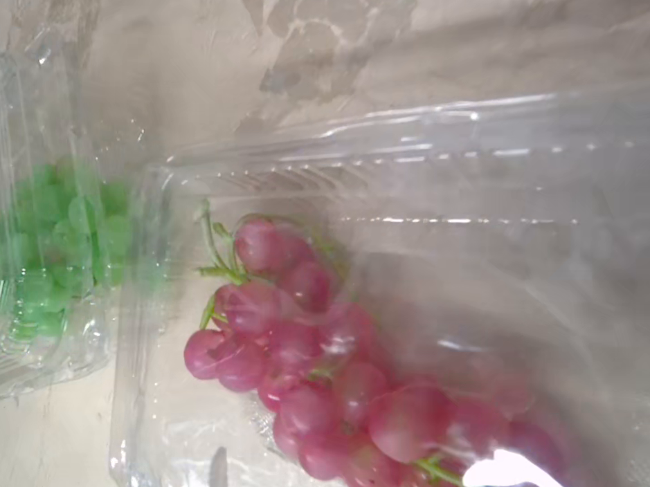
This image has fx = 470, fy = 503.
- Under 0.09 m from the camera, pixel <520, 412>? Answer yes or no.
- No.
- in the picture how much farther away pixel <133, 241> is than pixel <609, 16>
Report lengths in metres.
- 0.063 m.
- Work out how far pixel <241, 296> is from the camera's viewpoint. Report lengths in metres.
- 0.173 m.
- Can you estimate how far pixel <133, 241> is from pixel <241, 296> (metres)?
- 0.089 m.
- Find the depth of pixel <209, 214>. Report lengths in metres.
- 0.234 m.
